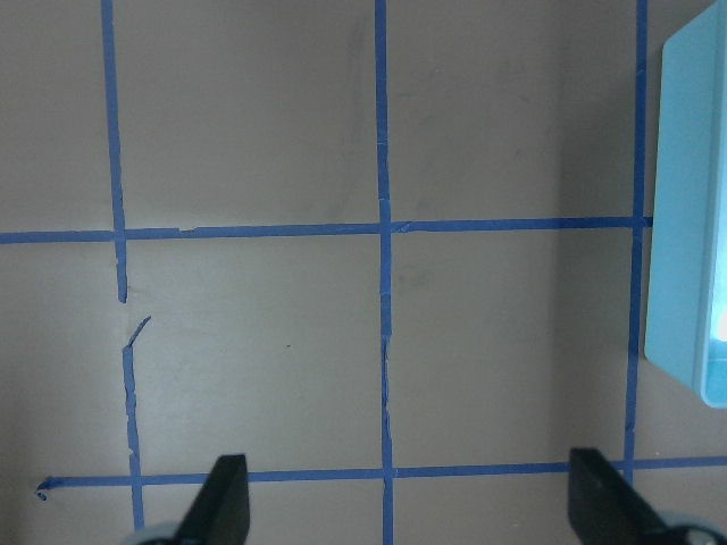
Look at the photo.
[request] distance from camera to the point at (299, 384)?
[reply] The point at (299, 384) sits about 0.510 metres away.
[request] What distance separates the point at (231, 260) from the point at (74, 446)?
[reply] Roughly 0.241 metres.
[request] What's the distance from my viewpoint to the point at (74, 446)?
[reply] Estimated at 0.514 metres.
[request] What's the camera's distance to the point at (231, 260)?
[reply] 0.495 metres from the camera.
[request] Tell me how far into the scene the point at (111, 426) sits, measured from the camera.
[reply] Depth: 0.512 metres.
[request] For this image, is the point at (78, 301) less than 0.93 metres away from the camera?
[reply] Yes.
